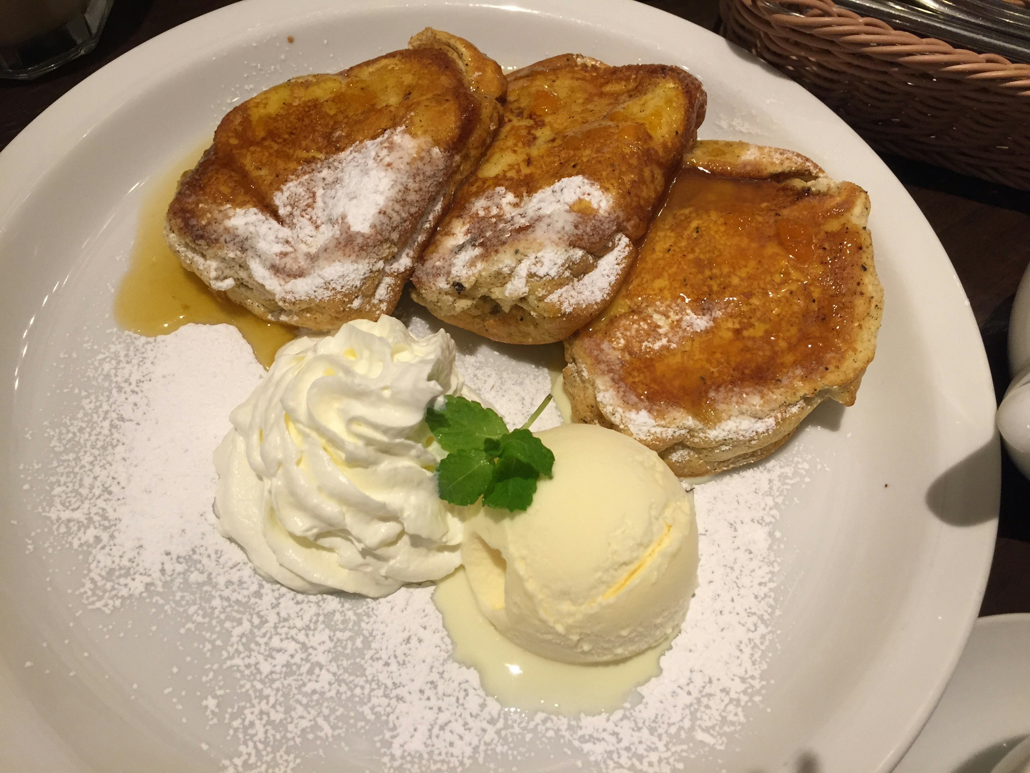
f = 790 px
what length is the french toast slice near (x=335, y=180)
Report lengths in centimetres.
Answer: 10.0
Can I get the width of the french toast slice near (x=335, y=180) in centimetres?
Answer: 6.5
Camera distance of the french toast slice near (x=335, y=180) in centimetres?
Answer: 21.5
